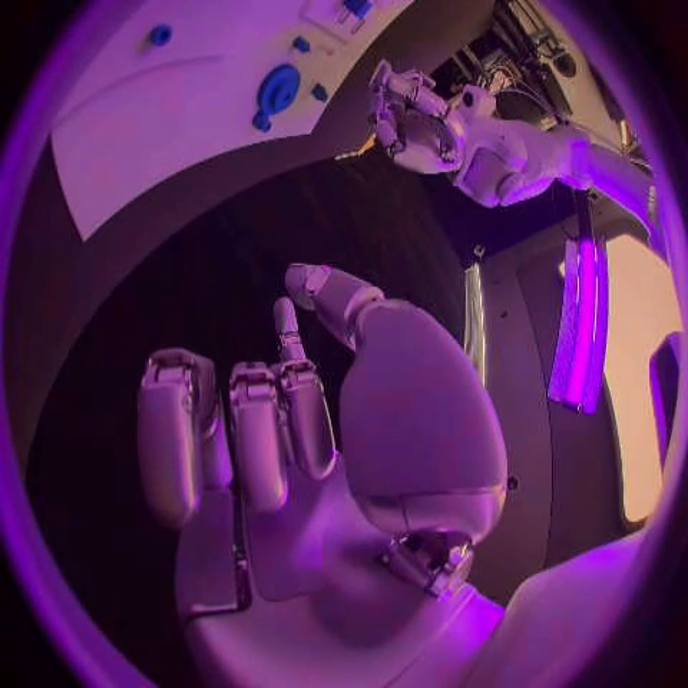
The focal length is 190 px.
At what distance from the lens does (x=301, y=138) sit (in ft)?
1.016

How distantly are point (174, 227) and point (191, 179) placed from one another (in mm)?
75

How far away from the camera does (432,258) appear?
1597 mm

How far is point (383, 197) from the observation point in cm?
130.0

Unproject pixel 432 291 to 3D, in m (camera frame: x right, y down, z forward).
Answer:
(0.771, -0.341, 1.475)

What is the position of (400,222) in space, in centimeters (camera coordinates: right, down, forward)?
(48.7, -75.8, 137.3)

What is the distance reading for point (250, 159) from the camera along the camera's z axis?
0.825ft

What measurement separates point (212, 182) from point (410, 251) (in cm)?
142.2

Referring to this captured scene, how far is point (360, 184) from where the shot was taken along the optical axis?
1.158m

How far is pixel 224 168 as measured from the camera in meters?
0.219

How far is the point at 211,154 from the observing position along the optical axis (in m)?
0.174

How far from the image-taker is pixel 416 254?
4.675 ft

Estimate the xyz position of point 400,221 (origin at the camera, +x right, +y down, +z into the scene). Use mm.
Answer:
(489, -771, 1377)

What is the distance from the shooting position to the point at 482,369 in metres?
1.727
